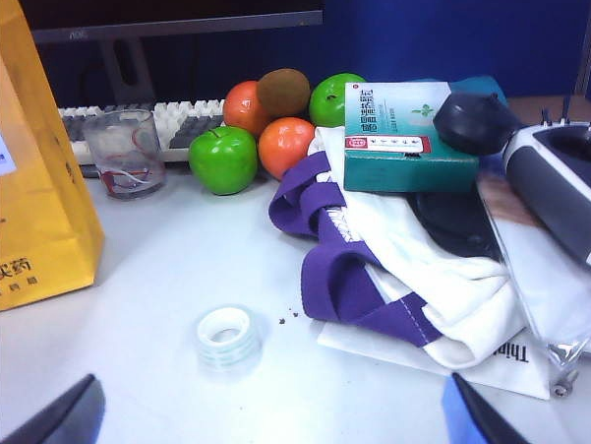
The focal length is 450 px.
the purple-and-white cloth bag at (388,268) L/R of the gripper: right
the teal box at (398,134) forward distance from tips along the approach axis (m): 0.301
forward distance from the jaw tips along the approach axis to the purple-and-white cloth bag at (388,268) (m): 0.179
the teal box at (398,134) lateral offset from the fingertips (m): 0.075 to the right
